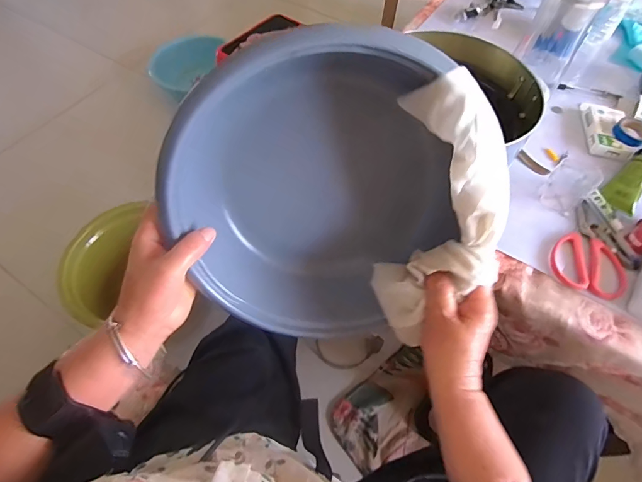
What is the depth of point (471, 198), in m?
0.32
